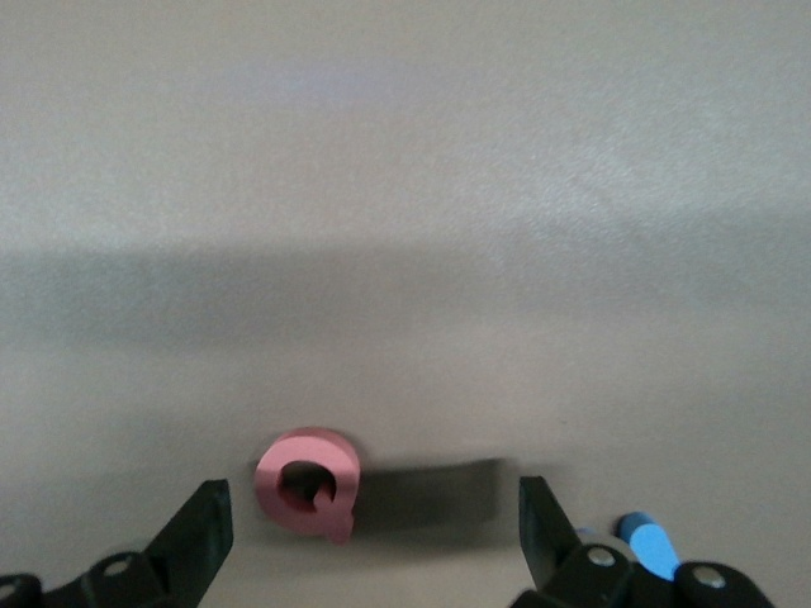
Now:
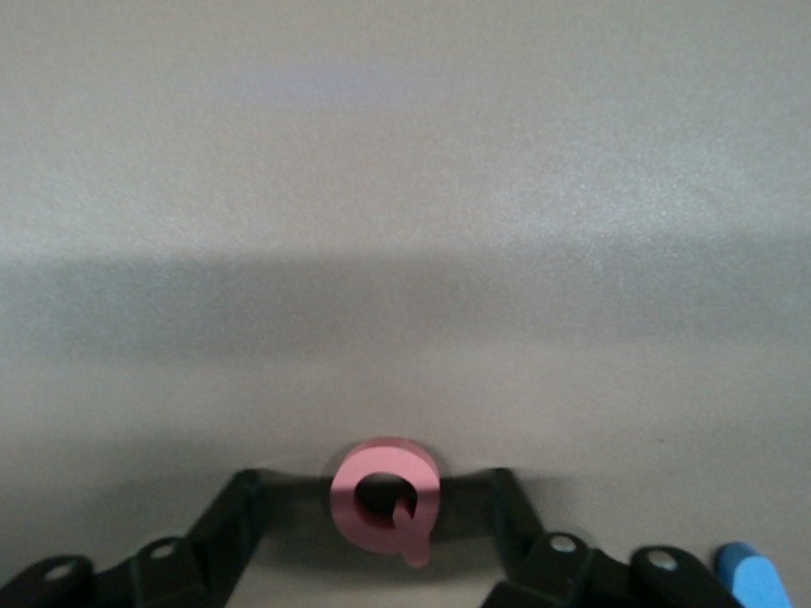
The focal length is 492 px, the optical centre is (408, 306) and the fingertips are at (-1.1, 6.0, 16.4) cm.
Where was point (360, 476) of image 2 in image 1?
[282, 464]
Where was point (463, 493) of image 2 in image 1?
[384, 477]
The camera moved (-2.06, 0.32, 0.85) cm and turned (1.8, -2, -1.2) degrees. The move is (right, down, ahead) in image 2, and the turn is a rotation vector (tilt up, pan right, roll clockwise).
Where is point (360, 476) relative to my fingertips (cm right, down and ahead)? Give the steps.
Same point in image 1: (282, 464)
Lens distortion: small
Without the rotation = (282, 464) rotated by (-1.8, 2, 1.2) degrees = (295, 477)
Parallax in x = 295 - 360 = -65 px
Pixels from centre = 295 - 408 = -113 px
Depth = (focal length * move right - pixels from centre * move ahead) / parallax = (492 * (-2.06) - (-113) * 0.85) / (-65) = (-1013.52 - (-96.05)) / (-65) = -917.47 / (-65) = 14.1 cm
Right of the camera = (x - centre x) * depth / focal length = (360 - 408) * 14.1 / 492 = -1.4 cm
Down from the camera = (y - centre y) * depth / focal length = (476 - 306) * 14.1 / 492 = 4.9 cm
From the fingertips = (right, down, depth) - fingertips = (-1.4, 4.9, 14.1) - (-1.1, 6.0, 16.4) = (-0.3, -1.1, -2.3) cm
Would closing now pinch that exact spot? maybe
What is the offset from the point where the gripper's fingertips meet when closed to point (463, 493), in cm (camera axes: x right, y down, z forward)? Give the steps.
Same point in image 1: (384, 477)
Lens distortion: small
Without the rotation = (384, 477) rotated by (-1.8, 2, 1.2) degrees = (397, 494)
Parallax in x = 397 - 463 = -66 px
Pixels from centre = 397 - 408 = -11 px
Depth = (focal length * move right - pixels from centre * move ahead) / parallax = (492 * (-2.06) - (-11) * 0.85) / (-66) = (-1013.52 - (-9.35)) / (-66) = -1004.17 / (-66) = 15.2 cm
Right of the camera = (x - centre x) * depth / focal length = (463 - 408) * 15.2 / 492 = 1.7 cm
Down from the camera = (y - centre y) * depth / focal length = (493 - 306) * 15.2 / 492 = 5.8 cm
From the fingertips = (right, down, depth) - fingertips = (1.7, 5.8, 15.2) - (-1.1, 6.0, 16.4) = (2.8, -0.2, -1.2) cm
Would closing now pinch that exact spot? maybe
